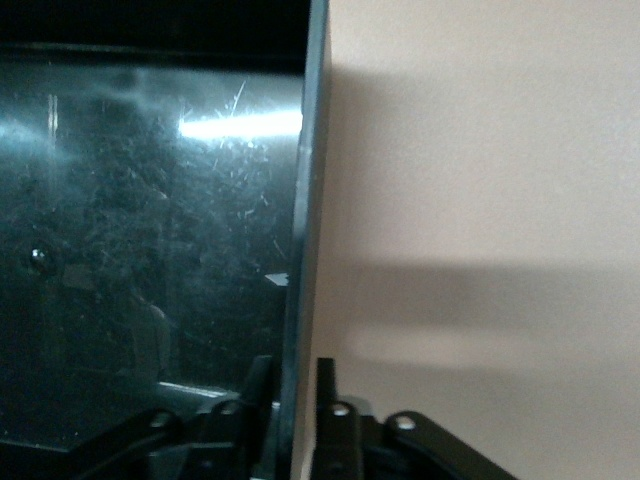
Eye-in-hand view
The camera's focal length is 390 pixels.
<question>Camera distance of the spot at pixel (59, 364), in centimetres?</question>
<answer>Maybe 20.9 centimetres.</answer>
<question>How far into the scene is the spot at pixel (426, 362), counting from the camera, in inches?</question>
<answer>Roughly 7.8 inches.</answer>
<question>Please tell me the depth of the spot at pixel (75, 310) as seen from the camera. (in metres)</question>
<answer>The camera is 0.206 metres from the spot at pixel (75, 310).</answer>
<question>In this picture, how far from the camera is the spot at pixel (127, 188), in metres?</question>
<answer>0.197 metres from the camera.</answer>
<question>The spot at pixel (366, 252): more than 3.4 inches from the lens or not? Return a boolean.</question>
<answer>True</answer>
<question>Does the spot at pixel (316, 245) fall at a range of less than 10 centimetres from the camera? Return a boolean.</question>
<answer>False</answer>
